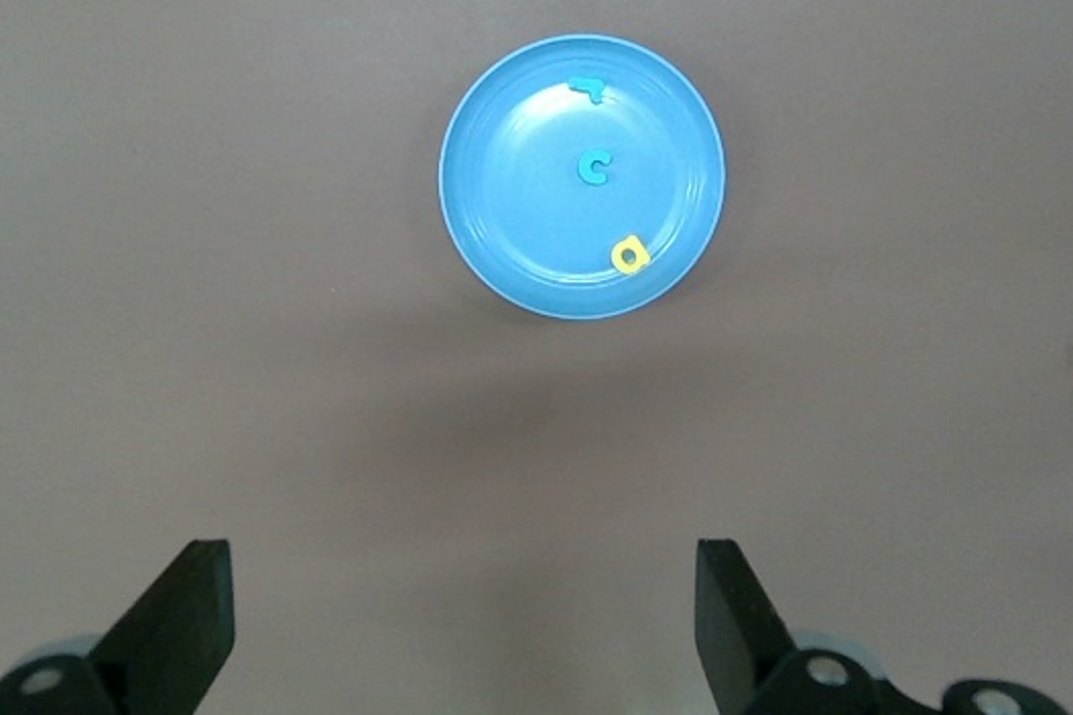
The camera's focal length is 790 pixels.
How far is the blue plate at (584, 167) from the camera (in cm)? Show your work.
Actual span ≈ 19.7 cm
Opposite edges: (454, 241), (708, 113)
Apparent span = √((708 − 454)² + (241 − 113)²) = 284 px
Distance from the camera = focal length × actual span / apparent span = 790 × 19.7 / 284 = 54.8 cm
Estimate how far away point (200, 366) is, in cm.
59.9
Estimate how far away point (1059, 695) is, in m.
0.632
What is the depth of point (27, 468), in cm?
61.7
